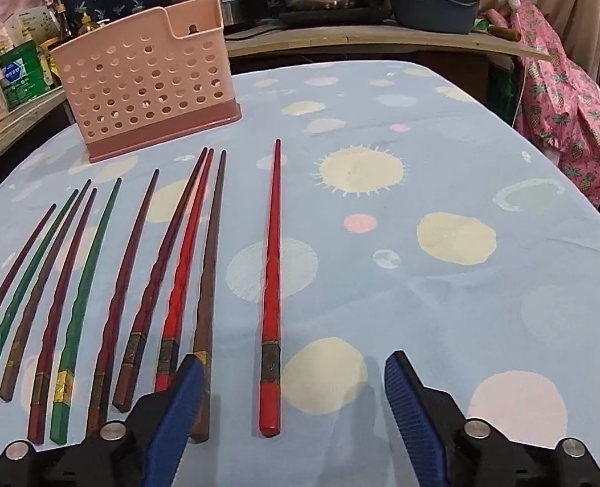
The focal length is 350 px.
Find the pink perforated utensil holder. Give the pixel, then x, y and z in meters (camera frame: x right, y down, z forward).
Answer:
(147, 81), at (-0.153, -0.168, 0.311)

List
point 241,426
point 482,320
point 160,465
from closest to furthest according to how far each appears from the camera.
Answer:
point 160,465
point 241,426
point 482,320

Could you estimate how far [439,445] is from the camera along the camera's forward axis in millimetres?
67

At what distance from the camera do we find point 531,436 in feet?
0.33

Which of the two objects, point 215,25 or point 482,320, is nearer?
point 482,320

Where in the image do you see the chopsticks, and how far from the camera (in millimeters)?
(147,306), 171 millimeters

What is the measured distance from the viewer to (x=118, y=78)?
30.0cm

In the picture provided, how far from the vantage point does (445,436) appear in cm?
7.0

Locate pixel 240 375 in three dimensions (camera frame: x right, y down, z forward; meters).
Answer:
(-0.025, 0.055, 0.140)

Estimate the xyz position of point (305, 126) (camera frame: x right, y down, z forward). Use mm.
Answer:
(5, -110, 321)

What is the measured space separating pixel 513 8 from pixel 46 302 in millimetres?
1245

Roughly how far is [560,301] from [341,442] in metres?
0.13

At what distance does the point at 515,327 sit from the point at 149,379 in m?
0.17

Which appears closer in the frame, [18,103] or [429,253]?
[429,253]

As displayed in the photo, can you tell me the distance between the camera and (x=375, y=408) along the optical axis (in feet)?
0.40

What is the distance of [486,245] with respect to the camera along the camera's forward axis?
0.585ft

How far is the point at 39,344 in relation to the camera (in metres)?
0.16

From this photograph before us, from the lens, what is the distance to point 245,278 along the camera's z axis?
183mm

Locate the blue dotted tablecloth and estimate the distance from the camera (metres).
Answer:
(436,301), 0.155 metres

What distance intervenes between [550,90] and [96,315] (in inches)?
39.61
